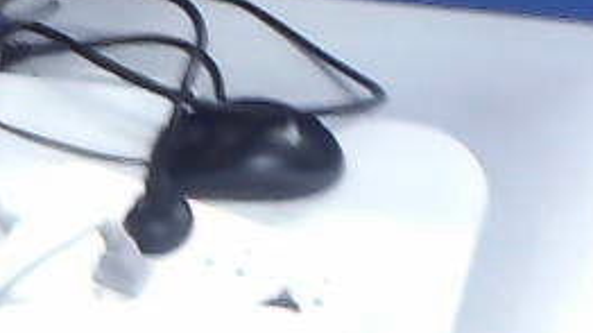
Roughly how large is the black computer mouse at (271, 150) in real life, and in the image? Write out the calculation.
Real span ≈ 10.4 cm
Edges: (155, 150), (340, 150)
Apparent span = 340 - 155 = 185 px
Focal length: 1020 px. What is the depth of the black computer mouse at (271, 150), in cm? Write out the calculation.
Distance = focal length · real span / apparent span = 1020 · 10.4 / 185 = 57.3 cm
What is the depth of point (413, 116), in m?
0.702
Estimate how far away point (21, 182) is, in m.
0.598
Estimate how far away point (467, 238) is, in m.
0.557
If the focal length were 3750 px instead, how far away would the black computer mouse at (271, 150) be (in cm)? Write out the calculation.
Distance = focal length · real span / apparent span = 3750 · 10.4 / 185 = 210.8 cm
